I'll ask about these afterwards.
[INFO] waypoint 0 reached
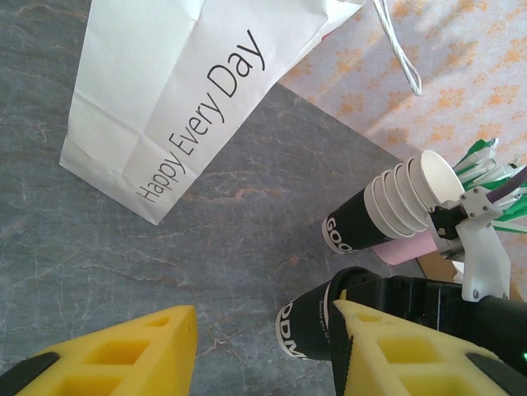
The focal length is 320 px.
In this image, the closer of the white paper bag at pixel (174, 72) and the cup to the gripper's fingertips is the white paper bag.
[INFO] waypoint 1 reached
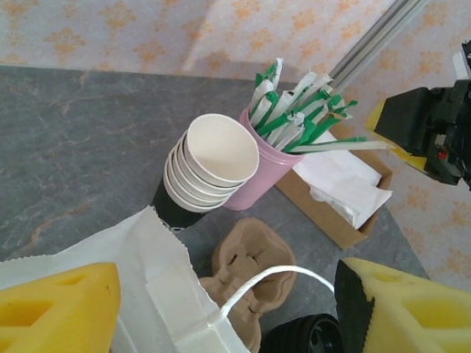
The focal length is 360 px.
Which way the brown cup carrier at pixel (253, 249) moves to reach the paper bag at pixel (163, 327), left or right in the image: left.
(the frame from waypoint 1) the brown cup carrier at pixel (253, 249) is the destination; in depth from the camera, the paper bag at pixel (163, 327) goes farther
